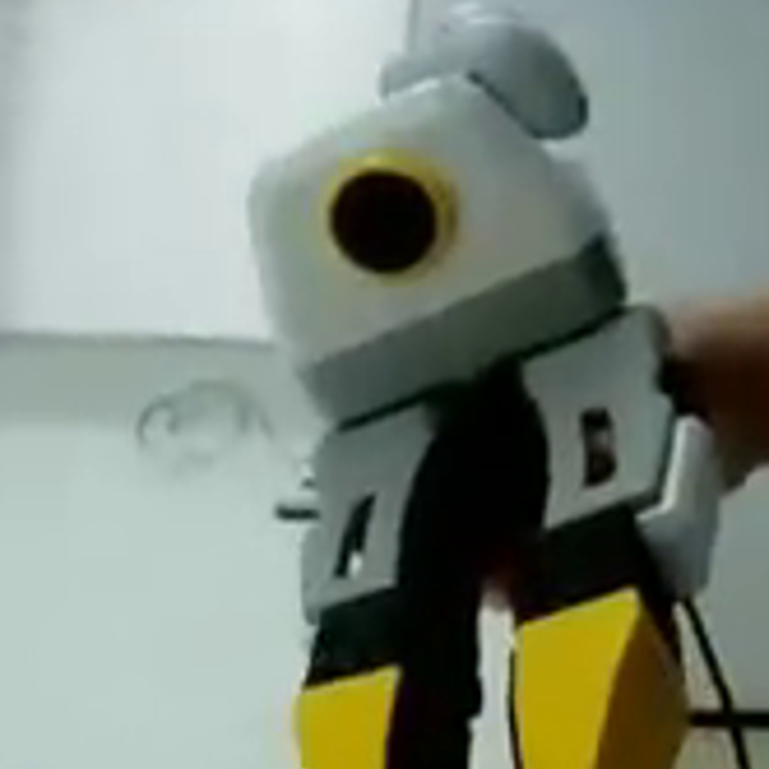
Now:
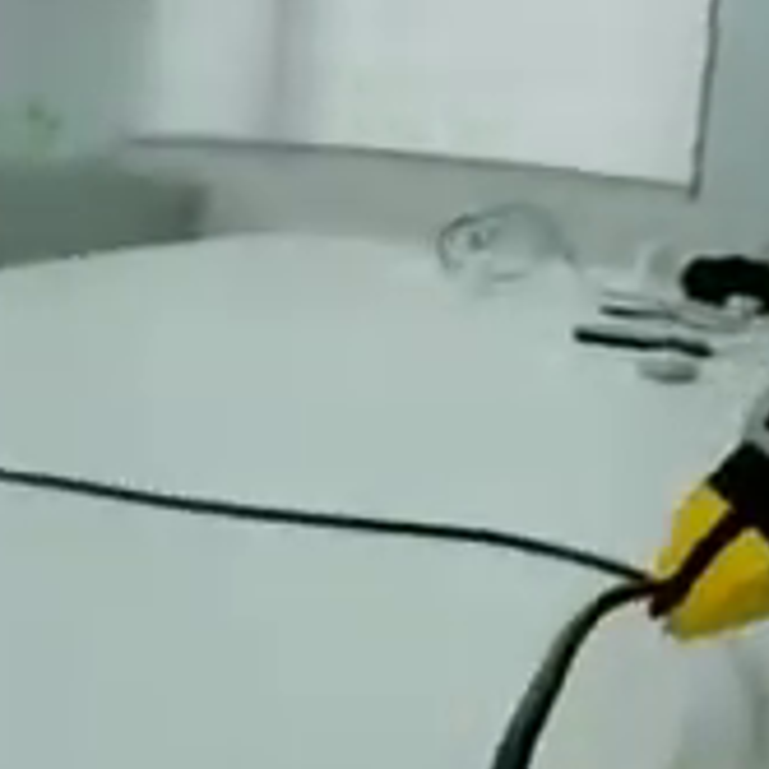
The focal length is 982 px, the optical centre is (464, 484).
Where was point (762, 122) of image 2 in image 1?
hidden
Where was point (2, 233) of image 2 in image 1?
out of view
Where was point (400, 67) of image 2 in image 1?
[101, 246]
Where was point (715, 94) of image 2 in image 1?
hidden
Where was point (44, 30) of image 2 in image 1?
out of view
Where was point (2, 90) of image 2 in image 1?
out of view
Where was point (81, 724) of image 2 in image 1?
out of view
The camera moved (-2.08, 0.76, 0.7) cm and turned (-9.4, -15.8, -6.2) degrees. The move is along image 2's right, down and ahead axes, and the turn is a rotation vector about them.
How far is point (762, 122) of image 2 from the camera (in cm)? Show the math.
In image 1: hidden, so can't triangulate
Estimated depth ≈ 214.3 cm
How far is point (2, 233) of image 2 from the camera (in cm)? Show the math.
In image 1: out of view, so can't triangulate
Estimated depth ≈ 145.6 cm
